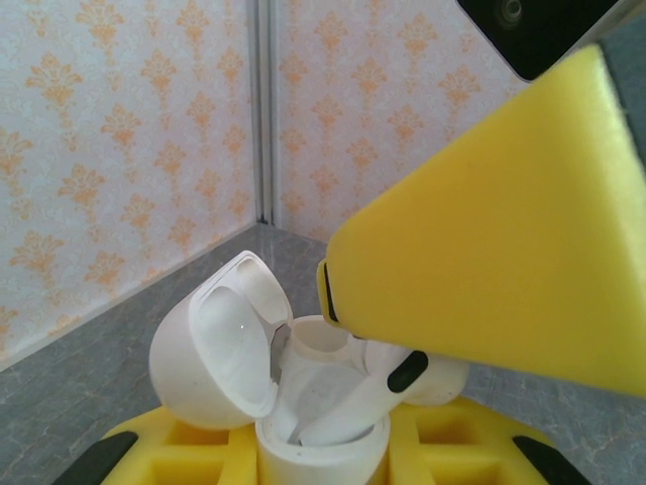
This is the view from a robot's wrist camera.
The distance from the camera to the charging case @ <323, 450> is 0.07 m.
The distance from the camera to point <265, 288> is 0.09 m.
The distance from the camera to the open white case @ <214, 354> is 0.07 m.
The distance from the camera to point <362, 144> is 0.67 m.
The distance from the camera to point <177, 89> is 0.58 m.
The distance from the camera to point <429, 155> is 0.62 m.
